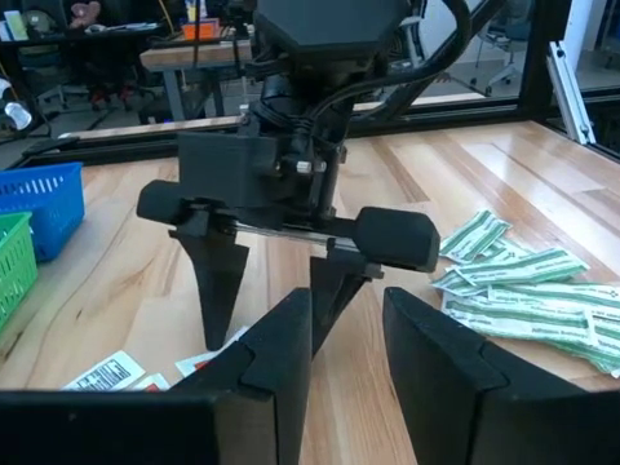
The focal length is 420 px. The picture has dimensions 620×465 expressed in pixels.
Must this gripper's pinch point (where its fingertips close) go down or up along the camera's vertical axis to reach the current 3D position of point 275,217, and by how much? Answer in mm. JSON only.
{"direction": "up", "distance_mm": 28}

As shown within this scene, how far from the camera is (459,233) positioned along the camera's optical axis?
0.357 meters

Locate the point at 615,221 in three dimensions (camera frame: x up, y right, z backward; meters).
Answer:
(0.010, 0.266, -0.360)

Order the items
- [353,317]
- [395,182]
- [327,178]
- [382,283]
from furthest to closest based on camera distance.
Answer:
[395,182]
[382,283]
[353,317]
[327,178]

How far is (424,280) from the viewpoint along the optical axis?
0.311 meters

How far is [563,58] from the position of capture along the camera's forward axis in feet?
1.787

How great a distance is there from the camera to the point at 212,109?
2695 mm

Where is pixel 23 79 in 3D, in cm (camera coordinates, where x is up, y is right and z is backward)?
(126.0, -235.7, -342.9)

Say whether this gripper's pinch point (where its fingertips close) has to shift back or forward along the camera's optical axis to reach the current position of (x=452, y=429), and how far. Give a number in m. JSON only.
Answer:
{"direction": "back", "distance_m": 0.043}

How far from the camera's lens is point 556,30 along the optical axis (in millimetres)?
541

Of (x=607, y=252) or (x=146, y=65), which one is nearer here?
(x=607, y=252)

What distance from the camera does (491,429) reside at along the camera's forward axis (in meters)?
0.055

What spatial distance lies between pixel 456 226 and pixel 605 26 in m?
4.399

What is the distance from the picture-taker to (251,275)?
1.093ft

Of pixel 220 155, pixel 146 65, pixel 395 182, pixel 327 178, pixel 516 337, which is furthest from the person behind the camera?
pixel 146 65

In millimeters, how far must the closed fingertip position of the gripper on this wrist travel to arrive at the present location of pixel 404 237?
99

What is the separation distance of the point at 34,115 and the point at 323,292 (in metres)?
4.040

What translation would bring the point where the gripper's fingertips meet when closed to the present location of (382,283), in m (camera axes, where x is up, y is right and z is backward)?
(-0.018, 0.044, -0.203)

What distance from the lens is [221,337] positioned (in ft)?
0.870

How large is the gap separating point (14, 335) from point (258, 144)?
244 mm

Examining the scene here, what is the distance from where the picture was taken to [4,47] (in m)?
3.329

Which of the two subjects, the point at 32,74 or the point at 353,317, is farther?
the point at 32,74

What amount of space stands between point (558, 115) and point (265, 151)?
1.858ft

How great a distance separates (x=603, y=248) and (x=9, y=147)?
4.086 m

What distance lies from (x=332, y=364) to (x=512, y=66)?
393.9cm

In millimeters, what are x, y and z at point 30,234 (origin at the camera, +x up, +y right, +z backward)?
(-2, -235, -350)
